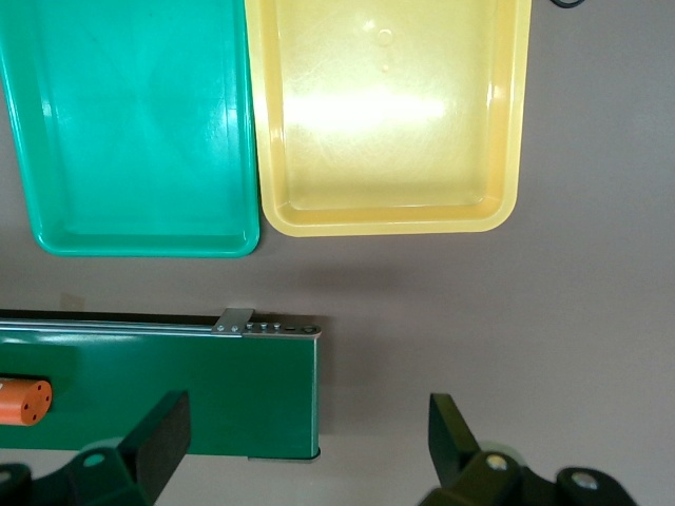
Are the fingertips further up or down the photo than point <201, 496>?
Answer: up
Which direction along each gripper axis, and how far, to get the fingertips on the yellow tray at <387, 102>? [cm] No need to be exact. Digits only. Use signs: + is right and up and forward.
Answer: [6, 19, 28]
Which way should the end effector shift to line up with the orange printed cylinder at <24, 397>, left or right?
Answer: left
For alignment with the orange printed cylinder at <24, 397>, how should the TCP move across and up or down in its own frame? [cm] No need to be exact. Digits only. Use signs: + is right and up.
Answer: [-31, -11]
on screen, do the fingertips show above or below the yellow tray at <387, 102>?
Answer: below
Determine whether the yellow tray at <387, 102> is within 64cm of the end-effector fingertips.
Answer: yes
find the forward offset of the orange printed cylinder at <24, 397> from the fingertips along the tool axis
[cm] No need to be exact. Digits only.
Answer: 24
